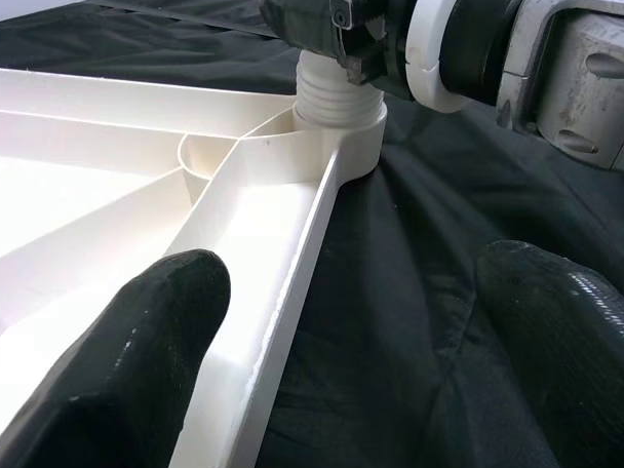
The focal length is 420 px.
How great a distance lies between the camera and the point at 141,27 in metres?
0.497

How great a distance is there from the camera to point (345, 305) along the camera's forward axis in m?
0.191

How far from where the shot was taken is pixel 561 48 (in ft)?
0.363

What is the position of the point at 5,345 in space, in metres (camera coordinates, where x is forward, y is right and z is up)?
(0.161, -0.116, -0.042)

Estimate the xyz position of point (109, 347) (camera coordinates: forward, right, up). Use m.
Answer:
(0.061, -0.029, -0.016)

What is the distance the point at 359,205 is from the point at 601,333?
0.186 m

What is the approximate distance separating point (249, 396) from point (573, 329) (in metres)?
0.082

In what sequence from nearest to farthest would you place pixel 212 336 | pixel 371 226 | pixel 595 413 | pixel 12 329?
pixel 595 413 → pixel 212 336 → pixel 12 329 → pixel 371 226

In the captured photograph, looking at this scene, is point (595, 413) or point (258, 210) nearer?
point (595, 413)

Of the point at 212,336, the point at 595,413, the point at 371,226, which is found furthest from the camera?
the point at 371,226

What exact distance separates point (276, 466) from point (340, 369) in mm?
43

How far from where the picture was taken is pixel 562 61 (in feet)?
0.366

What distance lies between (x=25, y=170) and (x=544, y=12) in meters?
0.279

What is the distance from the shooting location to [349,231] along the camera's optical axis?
0.754 feet

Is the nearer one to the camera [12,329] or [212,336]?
[212,336]

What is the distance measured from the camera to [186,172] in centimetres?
22.2

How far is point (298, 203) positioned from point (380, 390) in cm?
10.4

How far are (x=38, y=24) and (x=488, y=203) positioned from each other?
53.1cm

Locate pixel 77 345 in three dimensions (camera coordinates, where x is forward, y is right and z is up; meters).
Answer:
(0.063, -0.035, -0.017)

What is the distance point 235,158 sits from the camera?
217mm

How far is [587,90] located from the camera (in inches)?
4.25

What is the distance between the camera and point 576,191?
244 mm

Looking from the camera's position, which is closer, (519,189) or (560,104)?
(560,104)
